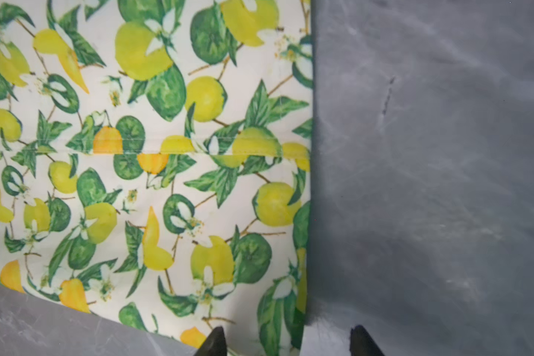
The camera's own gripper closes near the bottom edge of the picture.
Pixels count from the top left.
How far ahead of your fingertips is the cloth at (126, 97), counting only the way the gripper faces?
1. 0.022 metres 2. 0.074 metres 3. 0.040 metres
2
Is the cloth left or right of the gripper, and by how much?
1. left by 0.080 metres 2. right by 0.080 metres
1
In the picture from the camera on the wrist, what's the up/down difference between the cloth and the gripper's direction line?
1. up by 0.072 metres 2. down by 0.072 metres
1
